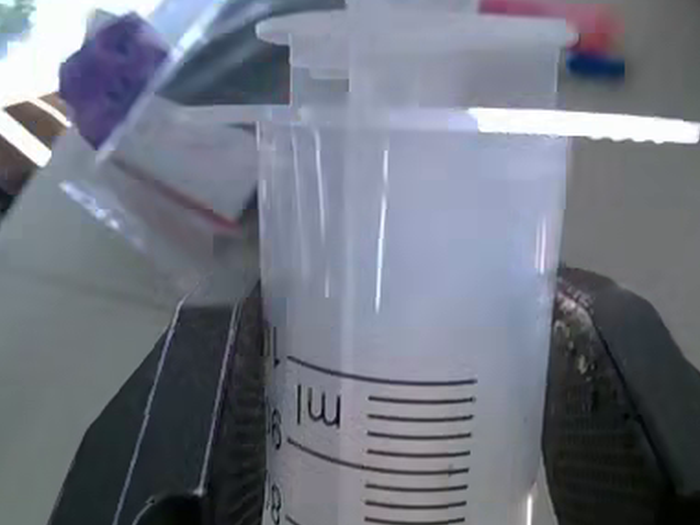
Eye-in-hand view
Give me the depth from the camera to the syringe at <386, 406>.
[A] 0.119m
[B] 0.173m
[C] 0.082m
C

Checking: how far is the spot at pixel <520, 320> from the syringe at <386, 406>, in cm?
1.8cm

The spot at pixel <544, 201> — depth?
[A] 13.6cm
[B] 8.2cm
B

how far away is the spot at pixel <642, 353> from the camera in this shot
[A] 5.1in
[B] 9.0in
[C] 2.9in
C

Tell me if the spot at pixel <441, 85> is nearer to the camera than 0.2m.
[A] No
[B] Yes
B

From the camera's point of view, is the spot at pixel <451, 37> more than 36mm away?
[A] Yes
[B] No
A

